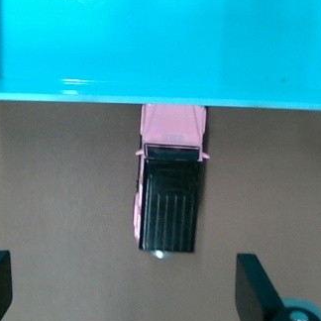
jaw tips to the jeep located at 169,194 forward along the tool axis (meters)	0.146
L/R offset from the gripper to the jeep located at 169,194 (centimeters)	2.7 right
